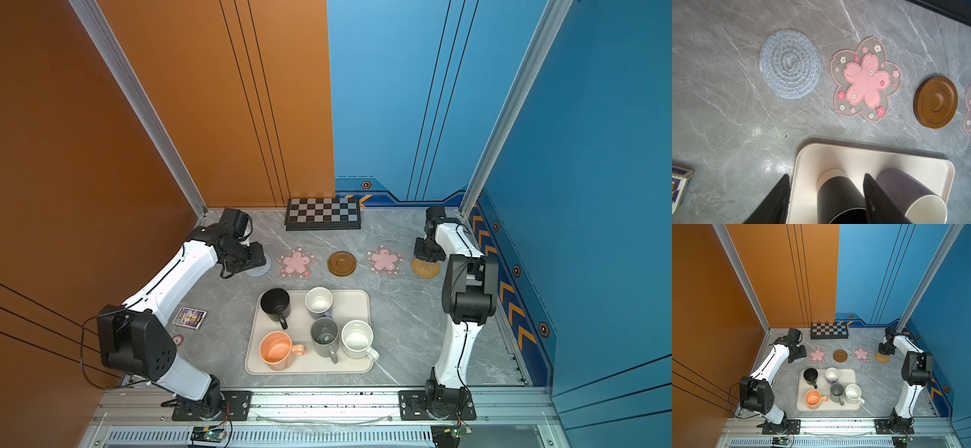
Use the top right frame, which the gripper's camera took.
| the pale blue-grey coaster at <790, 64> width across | 0.104m. |
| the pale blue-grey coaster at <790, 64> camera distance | 0.218m. |
